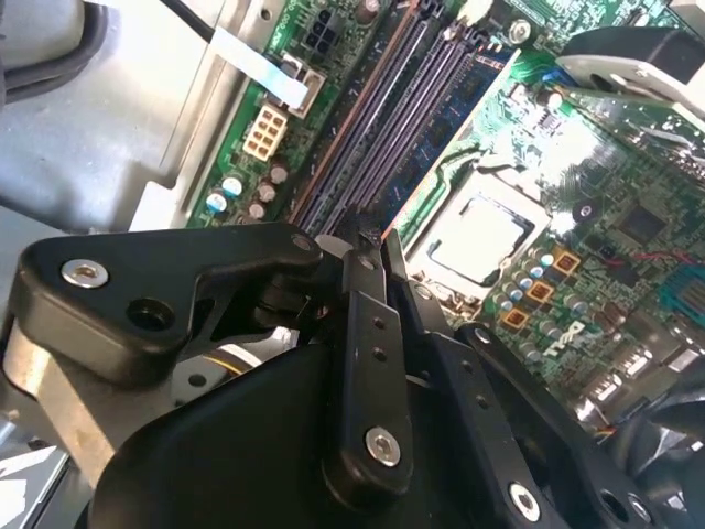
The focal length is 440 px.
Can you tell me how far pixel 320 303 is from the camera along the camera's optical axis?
0.11 metres

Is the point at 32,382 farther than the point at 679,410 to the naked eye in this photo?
No

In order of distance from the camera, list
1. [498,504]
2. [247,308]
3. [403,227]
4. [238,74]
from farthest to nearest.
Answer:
[403,227], [238,74], [247,308], [498,504]

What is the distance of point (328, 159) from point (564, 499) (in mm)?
134

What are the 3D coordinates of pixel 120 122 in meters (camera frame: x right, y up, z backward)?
(-0.099, 0.060, -0.185)

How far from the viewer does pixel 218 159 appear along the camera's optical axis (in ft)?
0.59

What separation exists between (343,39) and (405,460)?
0.14 meters

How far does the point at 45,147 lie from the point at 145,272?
0.513ft

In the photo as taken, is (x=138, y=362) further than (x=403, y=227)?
No

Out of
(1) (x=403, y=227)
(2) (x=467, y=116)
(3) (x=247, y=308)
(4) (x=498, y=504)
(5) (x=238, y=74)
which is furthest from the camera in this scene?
(1) (x=403, y=227)

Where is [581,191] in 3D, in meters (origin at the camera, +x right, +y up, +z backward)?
(0.104, 0.033, -0.196)

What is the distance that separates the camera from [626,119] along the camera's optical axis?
144 millimetres

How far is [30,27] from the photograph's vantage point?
0.543ft

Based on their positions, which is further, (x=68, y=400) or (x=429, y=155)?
(x=429, y=155)

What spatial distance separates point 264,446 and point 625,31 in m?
0.14

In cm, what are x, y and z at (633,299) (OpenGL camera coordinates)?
(14.9, -1.9, -22.8)

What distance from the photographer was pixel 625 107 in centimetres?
13.2

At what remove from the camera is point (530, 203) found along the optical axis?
19.3 centimetres

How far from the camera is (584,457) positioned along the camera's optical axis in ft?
0.27

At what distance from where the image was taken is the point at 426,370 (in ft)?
0.31

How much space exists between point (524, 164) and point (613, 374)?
0.475 ft

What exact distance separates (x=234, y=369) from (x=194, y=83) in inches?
5.53

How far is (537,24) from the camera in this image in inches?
6.40
